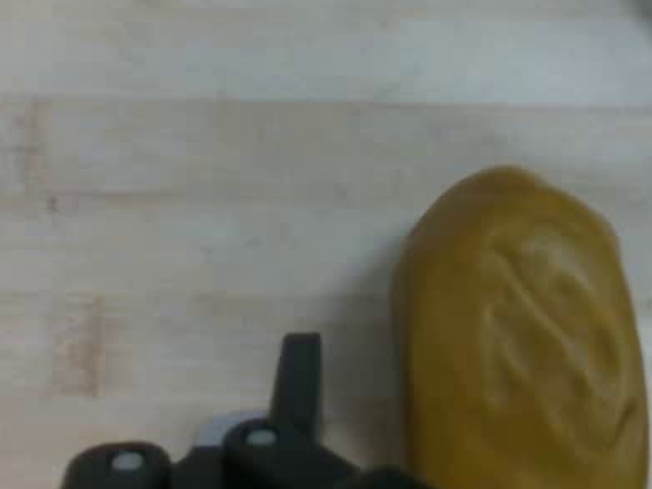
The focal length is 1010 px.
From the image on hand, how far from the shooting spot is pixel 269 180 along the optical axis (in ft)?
0.801

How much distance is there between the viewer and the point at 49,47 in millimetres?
249

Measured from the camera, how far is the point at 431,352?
187 millimetres

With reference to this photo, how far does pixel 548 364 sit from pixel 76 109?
13.0cm

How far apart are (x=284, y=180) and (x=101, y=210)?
1.71 inches

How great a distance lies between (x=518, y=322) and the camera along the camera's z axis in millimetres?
186

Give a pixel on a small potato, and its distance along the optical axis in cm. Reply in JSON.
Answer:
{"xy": [525, 352], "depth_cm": 18.4}

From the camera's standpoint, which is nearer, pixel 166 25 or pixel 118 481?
pixel 118 481

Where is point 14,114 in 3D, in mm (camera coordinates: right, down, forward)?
(-74, -31, 246)

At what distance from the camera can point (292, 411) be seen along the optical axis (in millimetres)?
144

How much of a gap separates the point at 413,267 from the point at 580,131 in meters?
0.073

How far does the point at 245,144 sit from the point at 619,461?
0.114 m

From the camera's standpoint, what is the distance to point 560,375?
18.3 cm

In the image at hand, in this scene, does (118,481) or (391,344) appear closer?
(118,481)

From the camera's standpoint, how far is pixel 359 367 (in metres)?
0.238

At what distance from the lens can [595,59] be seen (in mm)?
250

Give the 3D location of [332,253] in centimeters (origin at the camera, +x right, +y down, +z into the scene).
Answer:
(0.2, 0.2, 24.1)
